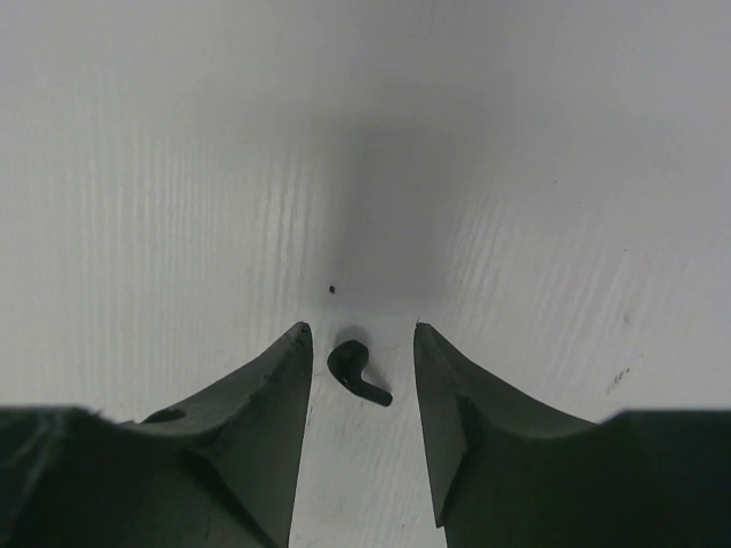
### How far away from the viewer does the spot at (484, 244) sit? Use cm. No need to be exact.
16 cm

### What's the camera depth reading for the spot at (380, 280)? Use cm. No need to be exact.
17 cm

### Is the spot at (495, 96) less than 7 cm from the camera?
no

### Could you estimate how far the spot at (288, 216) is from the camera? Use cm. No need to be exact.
16 cm

